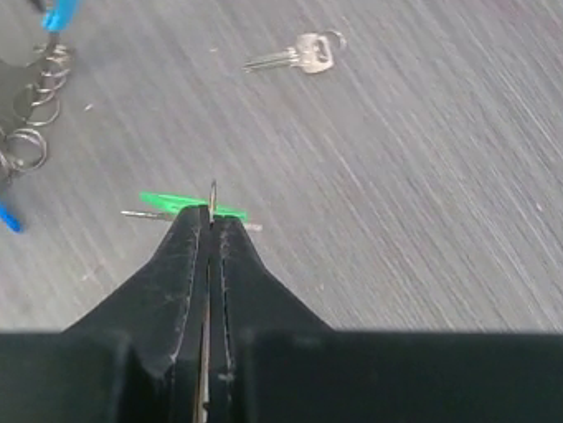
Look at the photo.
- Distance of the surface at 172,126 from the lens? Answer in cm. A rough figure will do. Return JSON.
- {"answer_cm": 35}
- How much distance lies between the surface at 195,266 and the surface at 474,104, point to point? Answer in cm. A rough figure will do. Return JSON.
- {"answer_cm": 32}
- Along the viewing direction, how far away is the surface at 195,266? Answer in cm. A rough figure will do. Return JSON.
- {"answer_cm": 11}
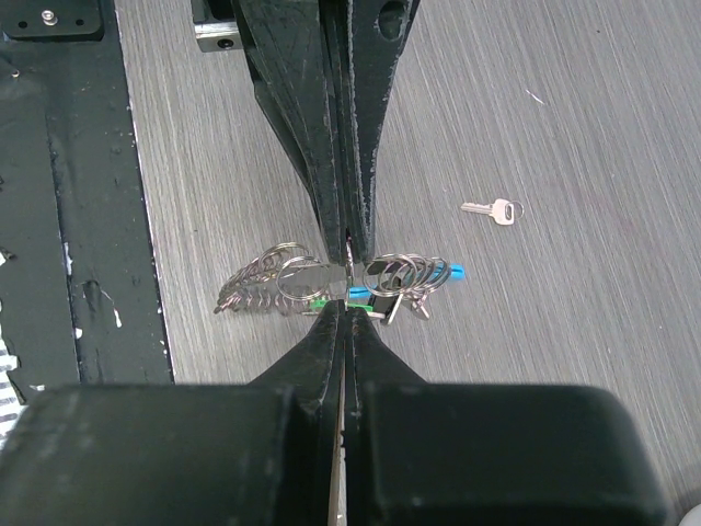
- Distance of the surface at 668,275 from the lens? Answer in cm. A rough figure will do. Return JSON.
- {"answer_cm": 42}
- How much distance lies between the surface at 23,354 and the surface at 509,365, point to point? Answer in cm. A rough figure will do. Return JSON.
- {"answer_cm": 37}
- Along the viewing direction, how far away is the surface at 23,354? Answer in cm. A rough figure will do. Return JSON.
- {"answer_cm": 30}
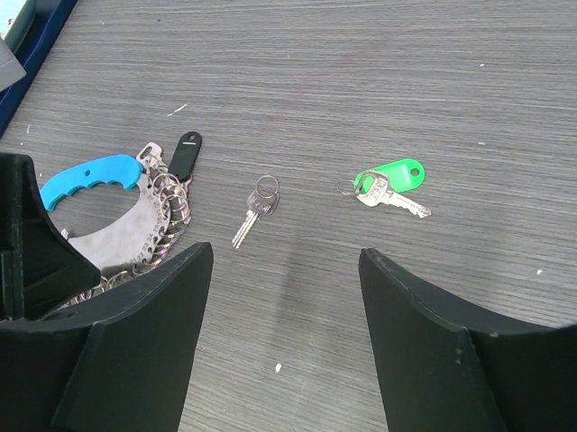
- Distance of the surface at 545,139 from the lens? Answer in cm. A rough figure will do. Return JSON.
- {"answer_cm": 23}
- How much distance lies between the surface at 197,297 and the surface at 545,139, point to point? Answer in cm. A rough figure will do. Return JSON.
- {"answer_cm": 24}
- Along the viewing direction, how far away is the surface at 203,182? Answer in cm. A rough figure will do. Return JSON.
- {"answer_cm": 29}
